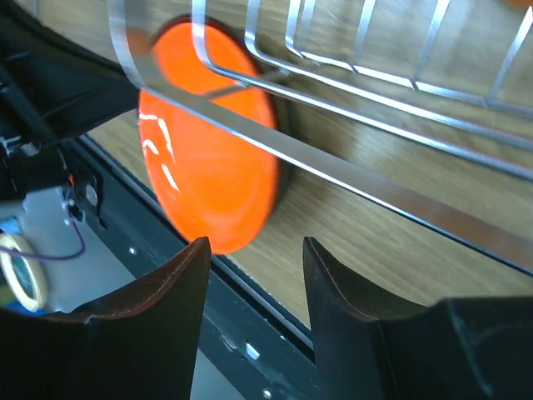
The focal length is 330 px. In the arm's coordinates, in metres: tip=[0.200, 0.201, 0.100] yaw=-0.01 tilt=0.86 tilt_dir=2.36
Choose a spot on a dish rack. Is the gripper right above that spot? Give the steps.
Dish rack: pixel (134, 39)
Where the gripper would land: (343, 200)
Error right in the image ~ -0.030 m
Error up in the image ~ 0.086 m
Image right, in the arm's axes = (cos(yaw), sin(yaw)) = (cos(-0.01), sin(-0.01)) = (1.000, -0.010)
Image up, in the arm's axes = (-sin(yaw), cos(yaw)) = (0.010, 1.000)
Move = error right * image right + error up * image up = -0.030 * (1.000, -0.010) + 0.086 * (0.010, 1.000) = (-0.029, 0.086) m
Goal = tip + move = (0.200, 0.201) + (-0.029, 0.086) = (0.171, 0.287) m
Distance to move = sqrt((-0.029)**2 + 0.086**2) = 0.091 m
Lined up (within 0.02 m)? 0.091 >= 0.02, so no
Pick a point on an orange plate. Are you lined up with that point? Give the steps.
Orange plate: pixel (215, 182)
Where the gripper would land: (343, 200)
Error right in the image ~ -0.096 m
Error up in the image ~ 0.001 m
Image right, in the arm's axes = (cos(yaw), sin(yaw)) = (cos(-0.01), sin(-0.01)) = (1.000, -0.010)
Image up, in the arm's axes = (-sin(yaw), cos(yaw)) = (0.010, 1.000)
Move = error right * image right + error up * image up = -0.096 * (1.000, -0.010) + 0.001 * (0.010, 1.000) = (-0.096, 0.002) m
Goal = tip + move = (0.200, 0.201) + (-0.096, 0.002) = (0.104, 0.203) m
Distance to move = sqrt((-0.096)**2 + 0.002**2) = 0.096 m
Lined up (within 0.02 m)? 0.096 >= 0.02, so no
